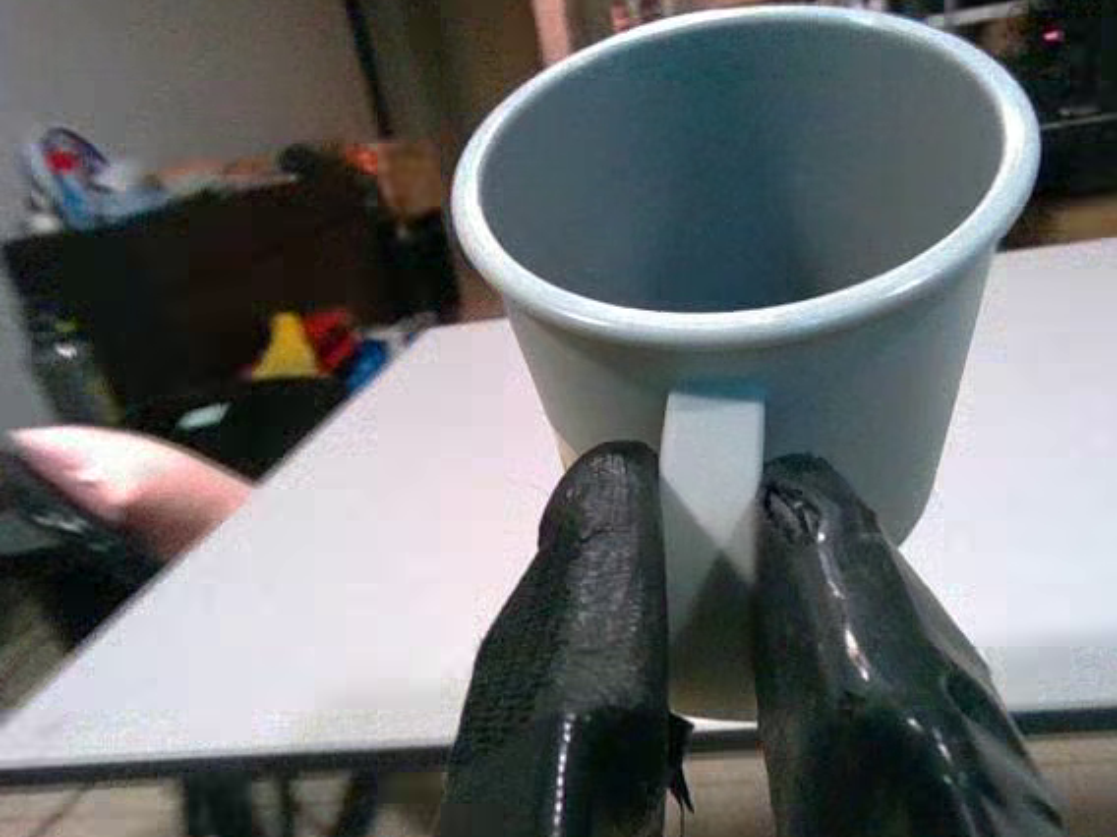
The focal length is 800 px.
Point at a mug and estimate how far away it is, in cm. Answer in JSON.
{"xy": [758, 232], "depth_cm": 15.6}
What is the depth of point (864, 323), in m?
0.085
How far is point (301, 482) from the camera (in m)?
0.644
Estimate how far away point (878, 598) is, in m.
0.066
